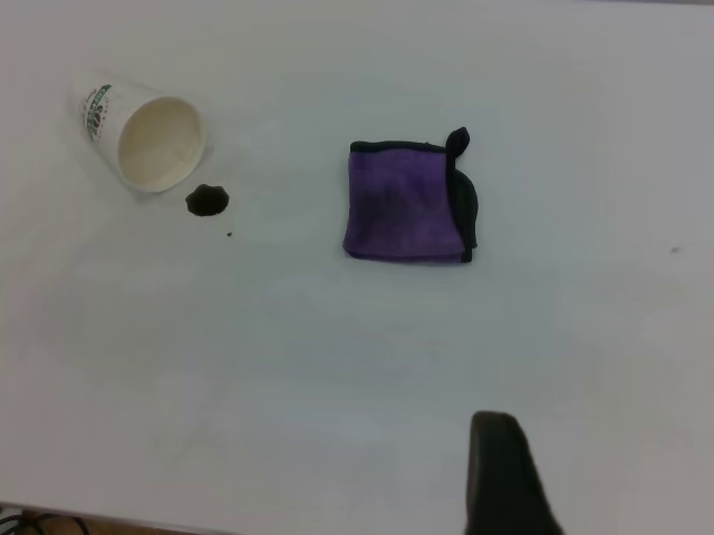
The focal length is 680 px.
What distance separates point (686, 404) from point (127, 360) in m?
0.415

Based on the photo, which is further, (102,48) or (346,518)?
(102,48)

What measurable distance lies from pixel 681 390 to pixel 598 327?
0.070 m

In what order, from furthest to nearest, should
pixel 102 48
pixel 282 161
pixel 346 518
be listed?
pixel 102 48
pixel 282 161
pixel 346 518

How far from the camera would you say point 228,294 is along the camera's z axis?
55.8 cm

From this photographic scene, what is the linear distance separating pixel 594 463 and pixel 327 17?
1.658ft

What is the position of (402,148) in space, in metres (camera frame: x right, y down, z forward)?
(0.046, -0.113, 0.614)

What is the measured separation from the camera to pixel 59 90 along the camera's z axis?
69.4 cm

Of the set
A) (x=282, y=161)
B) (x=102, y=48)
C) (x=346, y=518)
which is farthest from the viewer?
(x=102, y=48)

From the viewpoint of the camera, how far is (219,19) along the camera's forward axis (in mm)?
725

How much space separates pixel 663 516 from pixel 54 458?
42.3 cm

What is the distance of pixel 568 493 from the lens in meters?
0.458

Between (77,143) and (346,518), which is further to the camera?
(77,143)

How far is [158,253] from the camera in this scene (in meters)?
0.584

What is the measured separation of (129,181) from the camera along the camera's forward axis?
59.1 cm

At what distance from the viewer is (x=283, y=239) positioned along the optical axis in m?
0.581

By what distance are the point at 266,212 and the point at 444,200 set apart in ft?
0.512

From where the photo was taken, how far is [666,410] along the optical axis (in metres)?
0.481

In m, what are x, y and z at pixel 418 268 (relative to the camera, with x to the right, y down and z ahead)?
(0.056, -0.004, 0.556)

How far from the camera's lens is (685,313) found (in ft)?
1.695

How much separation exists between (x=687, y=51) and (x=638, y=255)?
0.241m

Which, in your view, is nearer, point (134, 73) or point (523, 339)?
point (523, 339)

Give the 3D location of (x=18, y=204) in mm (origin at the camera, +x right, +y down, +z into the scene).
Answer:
(-303, -63, 625)
